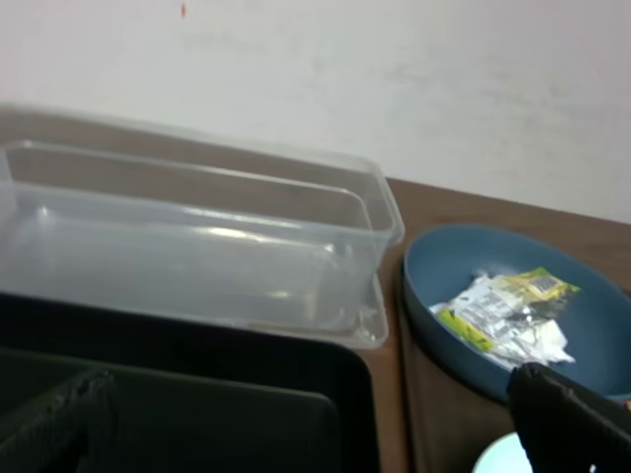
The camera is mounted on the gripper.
Operator: how much further does the gripper need to advance to be level with the black tray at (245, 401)
a: 0.064 meters b: 0.570 meters c: 0.274 meters d: 0.132 meters
Robot: d
Operator: Looking at the gripper, is the black tray off to its left or its right?
a: right b: left
Robot: b
